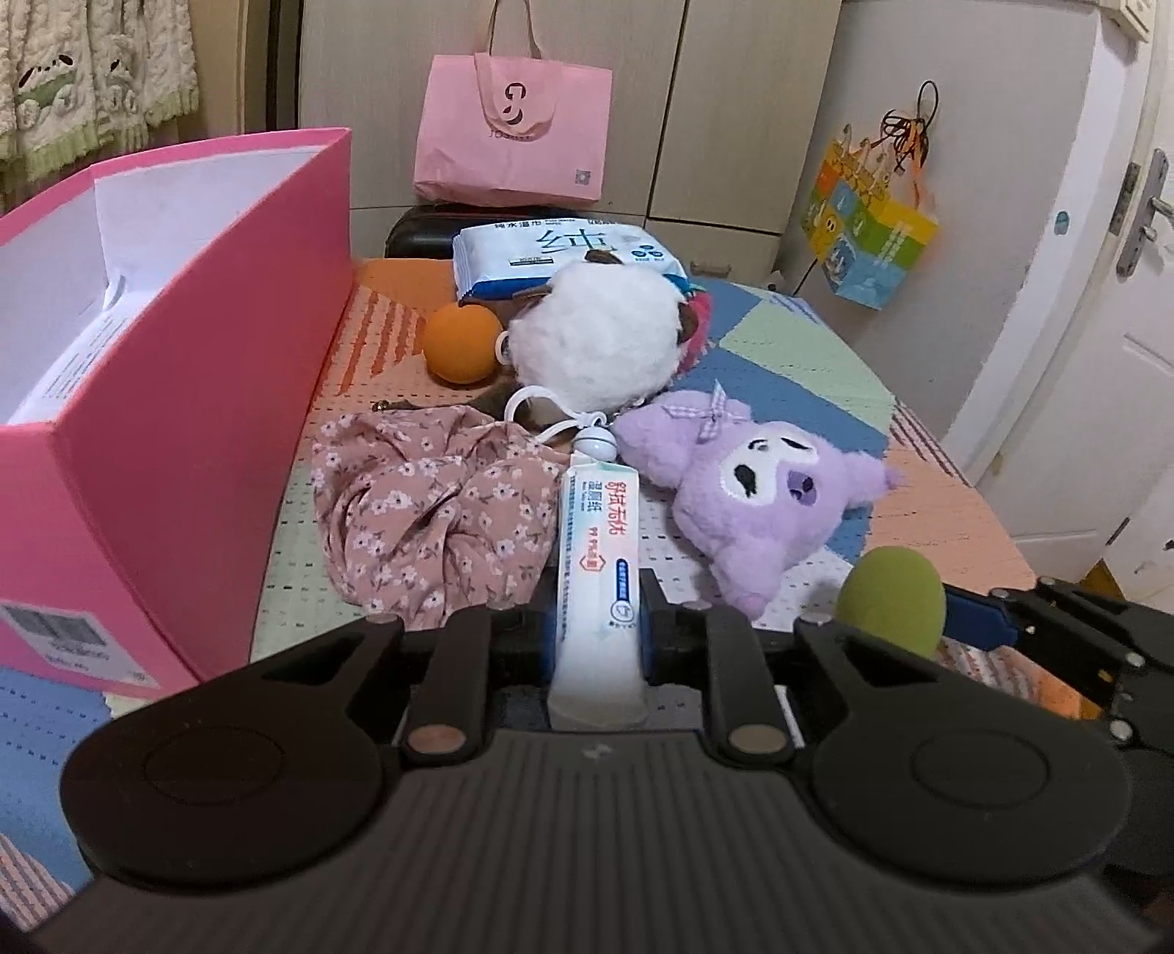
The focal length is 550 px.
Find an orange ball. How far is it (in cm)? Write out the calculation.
Pixel: (463, 346)
Edges: (455, 385), (464, 306)
Size in the image = √((464 - 455)² + (385 - 306)²) = 80 px
True size ≈ 3.8 cm
Distance = focal length · true size / size in the image = 550 · 3.8 / 80 = 26.1 cm
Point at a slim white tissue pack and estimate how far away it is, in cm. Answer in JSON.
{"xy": [596, 558], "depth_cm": 13.3}
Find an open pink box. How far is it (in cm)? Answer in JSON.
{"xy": [191, 412], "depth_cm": 11.7}
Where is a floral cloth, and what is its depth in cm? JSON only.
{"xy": [434, 507], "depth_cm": 15.5}
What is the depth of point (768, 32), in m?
0.824
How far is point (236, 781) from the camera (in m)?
0.043
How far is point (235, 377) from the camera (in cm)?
14.7
